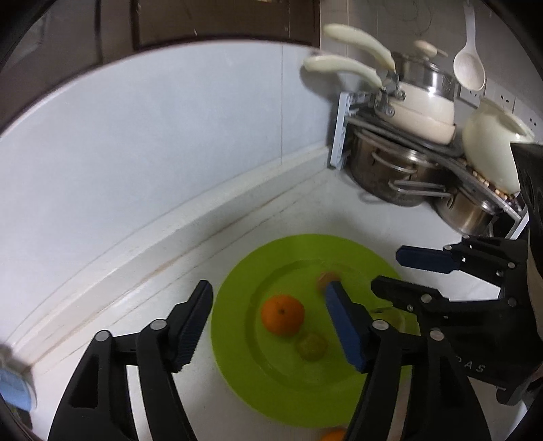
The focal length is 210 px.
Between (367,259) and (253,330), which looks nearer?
(253,330)

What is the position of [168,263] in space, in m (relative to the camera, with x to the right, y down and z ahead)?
(-0.134, 0.044, 0.252)

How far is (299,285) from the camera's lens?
0.750ft

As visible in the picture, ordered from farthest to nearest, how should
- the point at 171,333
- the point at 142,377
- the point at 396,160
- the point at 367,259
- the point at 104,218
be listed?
the point at 396,160 > the point at 367,259 > the point at 104,218 > the point at 171,333 > the point at 142,377

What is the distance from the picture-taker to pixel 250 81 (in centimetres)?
20.8

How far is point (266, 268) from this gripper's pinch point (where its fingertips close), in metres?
0.10

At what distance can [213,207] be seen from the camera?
0.27 metres

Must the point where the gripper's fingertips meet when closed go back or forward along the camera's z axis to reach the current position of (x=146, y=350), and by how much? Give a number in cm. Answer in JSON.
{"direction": "back", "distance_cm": 7.3}

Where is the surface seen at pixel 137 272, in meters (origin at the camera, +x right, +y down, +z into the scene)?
(-0.166, 0.054, 0.221)

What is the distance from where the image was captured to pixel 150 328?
71 millimetres

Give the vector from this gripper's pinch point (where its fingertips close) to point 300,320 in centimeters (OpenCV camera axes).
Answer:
(2.9, 4.8, 4.7)

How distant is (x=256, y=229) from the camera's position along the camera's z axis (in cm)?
29.8

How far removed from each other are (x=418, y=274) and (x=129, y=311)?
38.7cm

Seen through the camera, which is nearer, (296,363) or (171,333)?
(171,333)

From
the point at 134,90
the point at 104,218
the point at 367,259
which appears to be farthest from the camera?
the point at 367,259

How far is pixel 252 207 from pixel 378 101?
0.30 metres

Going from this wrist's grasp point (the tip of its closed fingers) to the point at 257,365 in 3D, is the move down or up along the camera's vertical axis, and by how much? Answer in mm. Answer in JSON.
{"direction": "down", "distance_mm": 90}

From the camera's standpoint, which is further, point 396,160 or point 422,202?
point 422,202

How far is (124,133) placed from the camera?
14.5 cm

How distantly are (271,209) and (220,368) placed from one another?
0.781 ft

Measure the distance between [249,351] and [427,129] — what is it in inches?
15.45

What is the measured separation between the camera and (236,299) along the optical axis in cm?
20.6

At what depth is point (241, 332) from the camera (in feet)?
0.60

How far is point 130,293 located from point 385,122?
47.1 centimetres

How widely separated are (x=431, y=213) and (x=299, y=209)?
277 mm

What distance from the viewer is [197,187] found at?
9.70 inches

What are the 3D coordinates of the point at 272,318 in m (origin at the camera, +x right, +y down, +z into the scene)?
(0.003, 0.080, 0.176)
